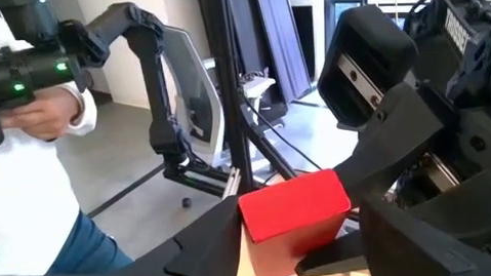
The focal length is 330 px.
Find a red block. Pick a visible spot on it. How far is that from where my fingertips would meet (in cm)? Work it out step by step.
Where the fingertips would meet: pixel (305, 207), depth ≈ 10.9 cm
Red block: pixel (294, 211), depth ≈ 9.7 cm
Forward = object depth - fingertip depth = 9.7 - 10.9 = -1.2 cm
Right of the fingertips ≈ -0.4 cm
Down from the fingertips ≈ -0.1 cm
Distance = √(forward² + right² + down²) = √((-1.2)² + (-0.4)² + (-0.1)²) = 1.3 cm
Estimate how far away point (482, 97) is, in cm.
14.2
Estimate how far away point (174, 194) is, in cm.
221.1
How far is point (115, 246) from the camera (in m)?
0.846
